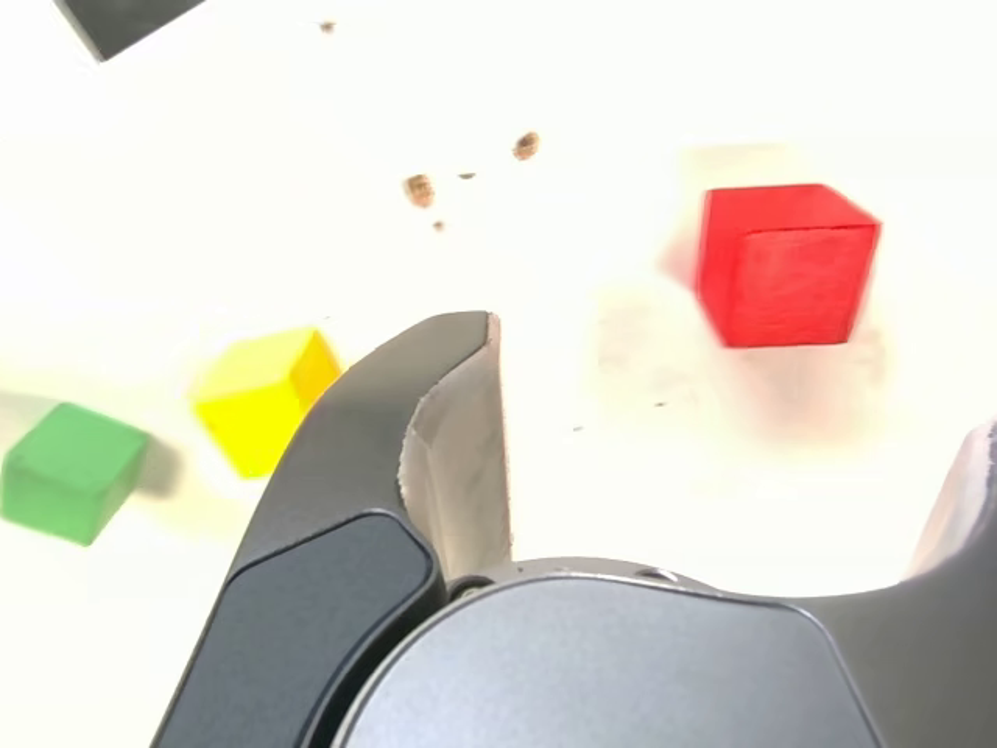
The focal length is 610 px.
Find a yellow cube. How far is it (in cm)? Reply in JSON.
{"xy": [264, 396], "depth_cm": 21.7}
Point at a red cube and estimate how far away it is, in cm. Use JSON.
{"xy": [782, 264], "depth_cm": 17.2}
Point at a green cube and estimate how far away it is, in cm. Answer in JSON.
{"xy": [70, 471], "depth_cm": 24.9}
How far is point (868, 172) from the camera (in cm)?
20.2
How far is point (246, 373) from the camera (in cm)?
22.5
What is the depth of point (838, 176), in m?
0.203
